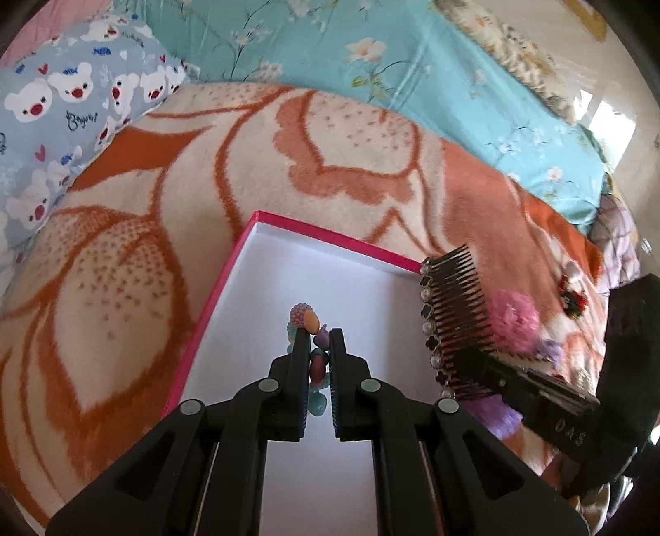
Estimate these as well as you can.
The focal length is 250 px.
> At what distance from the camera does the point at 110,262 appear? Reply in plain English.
18.7 cm, roughly.
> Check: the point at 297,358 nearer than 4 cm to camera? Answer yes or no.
no
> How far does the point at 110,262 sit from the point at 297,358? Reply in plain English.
Looks like 21.7 cm.
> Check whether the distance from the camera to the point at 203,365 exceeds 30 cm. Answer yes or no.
no
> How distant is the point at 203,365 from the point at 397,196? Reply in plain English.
approx 32.3 cm
